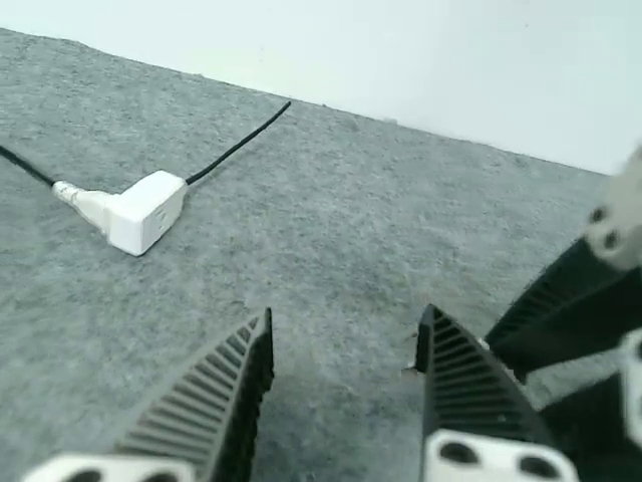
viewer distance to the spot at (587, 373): 25.6 cm
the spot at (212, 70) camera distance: 37.4 cm
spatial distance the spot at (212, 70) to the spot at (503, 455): 36.5 cm
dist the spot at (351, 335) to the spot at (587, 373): 14.6 cm
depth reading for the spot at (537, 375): 24.2 cm
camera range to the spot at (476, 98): 39.4 cm
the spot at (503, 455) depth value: 7.2 cm
